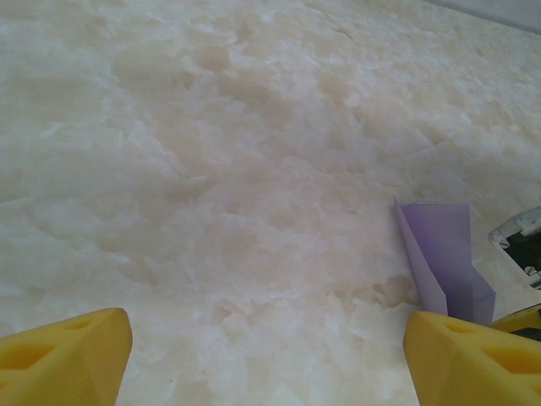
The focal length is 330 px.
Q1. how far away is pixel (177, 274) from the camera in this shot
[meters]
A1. The camera is 0.240 m from pixel (177, 274).

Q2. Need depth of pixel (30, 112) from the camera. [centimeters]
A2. Looks like 25.7 cm.

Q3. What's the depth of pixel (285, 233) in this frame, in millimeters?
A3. Around 277 mm.

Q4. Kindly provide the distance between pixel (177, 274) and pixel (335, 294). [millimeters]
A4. Roughly 125 mm in a straight line.

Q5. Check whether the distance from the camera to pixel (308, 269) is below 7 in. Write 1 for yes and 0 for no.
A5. 0

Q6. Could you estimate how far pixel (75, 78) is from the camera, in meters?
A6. 0.279 m or so.

